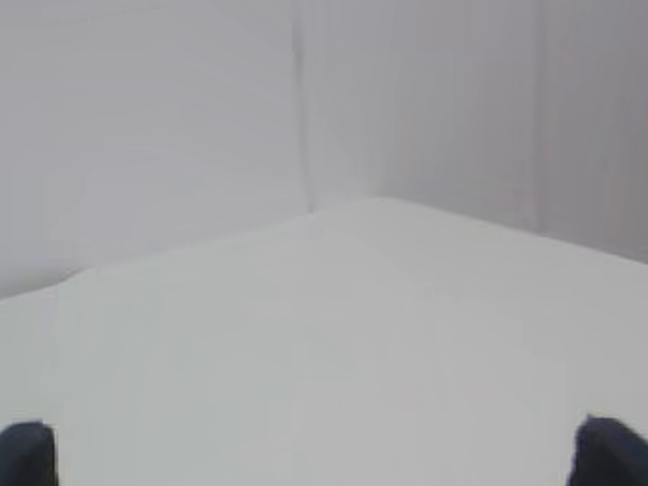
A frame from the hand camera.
depth of the point at (421, 214): 109cm.
the point at (318, 28) depth value: 105cm.
depth reading for the point at (518, 329): 77cm.
the point at (327, 135)–the point at (300, 333) distance: 37cm.
proximity winner the point at (300, 333) vs the point at (327, 135): The point at (300, 333).
camera range to the point at (339, 170): 111cm.
